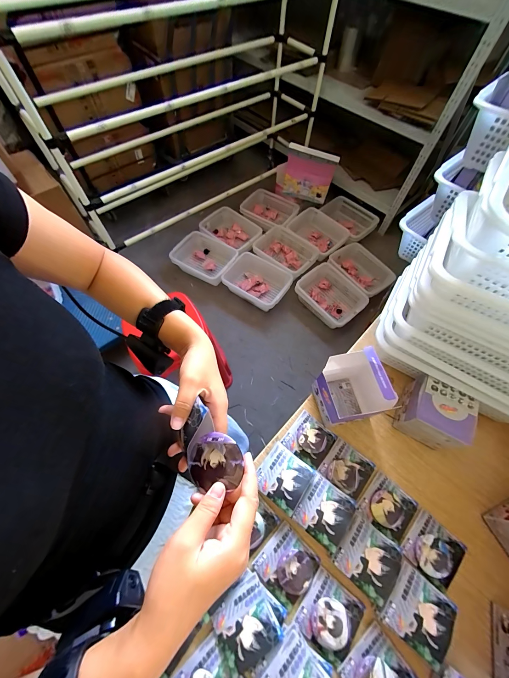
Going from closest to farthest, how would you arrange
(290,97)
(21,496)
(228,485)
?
(21,496)
(228,485)
(290,97)

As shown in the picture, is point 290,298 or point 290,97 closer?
point 290,298

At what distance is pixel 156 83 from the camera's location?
1.496m

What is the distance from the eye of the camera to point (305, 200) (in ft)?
5.707

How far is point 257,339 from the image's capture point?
1416 millimetres

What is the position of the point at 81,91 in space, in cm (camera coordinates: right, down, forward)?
(-88.7, -126.7, 133.3)

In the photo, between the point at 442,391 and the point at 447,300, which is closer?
the point at 447,300

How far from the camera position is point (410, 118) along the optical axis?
1.377 meters

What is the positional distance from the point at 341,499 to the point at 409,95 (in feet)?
6.148

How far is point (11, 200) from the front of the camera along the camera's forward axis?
0.734ft

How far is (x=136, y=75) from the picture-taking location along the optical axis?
141.5cm

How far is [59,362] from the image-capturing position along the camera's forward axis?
0.182m

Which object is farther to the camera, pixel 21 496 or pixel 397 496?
pixel 397 496

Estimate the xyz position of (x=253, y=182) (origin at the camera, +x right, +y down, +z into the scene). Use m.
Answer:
(-0.008, -1.050, 1.750)

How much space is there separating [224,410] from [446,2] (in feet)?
5.995

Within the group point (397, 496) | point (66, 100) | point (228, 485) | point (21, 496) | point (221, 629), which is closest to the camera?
point (21, 496)

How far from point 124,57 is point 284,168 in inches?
39.16

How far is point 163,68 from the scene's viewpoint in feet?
4.707

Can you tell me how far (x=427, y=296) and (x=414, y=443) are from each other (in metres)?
0.303

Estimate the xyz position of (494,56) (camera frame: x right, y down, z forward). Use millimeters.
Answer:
(1225, -1443, 1330)

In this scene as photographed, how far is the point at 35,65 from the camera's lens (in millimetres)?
1174

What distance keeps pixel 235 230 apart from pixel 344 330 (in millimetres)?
964

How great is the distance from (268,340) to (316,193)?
3.328 feet
